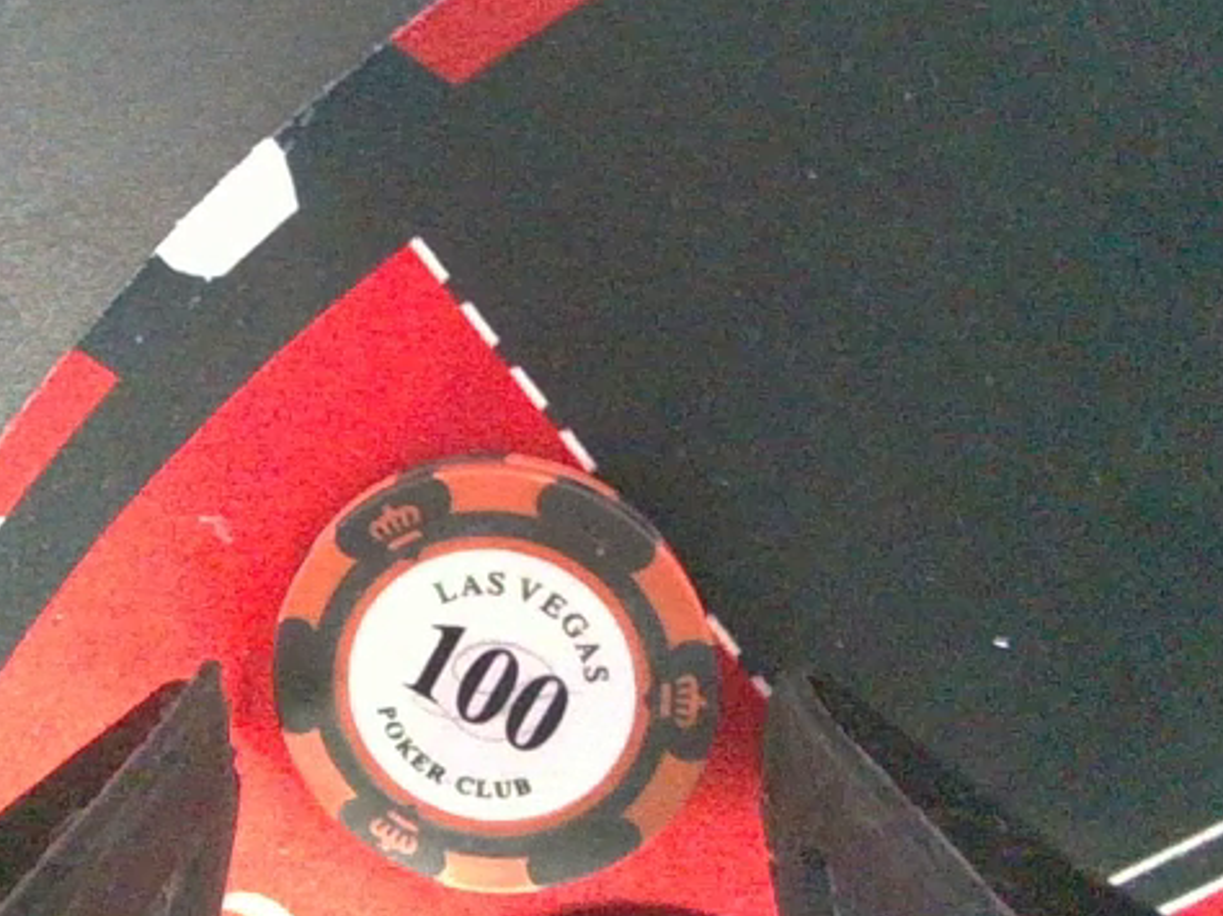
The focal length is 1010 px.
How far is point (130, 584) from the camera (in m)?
0.10
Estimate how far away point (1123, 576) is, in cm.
9.1
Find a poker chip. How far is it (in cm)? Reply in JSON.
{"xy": [499, 679], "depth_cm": 8.9}
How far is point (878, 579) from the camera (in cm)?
9.4
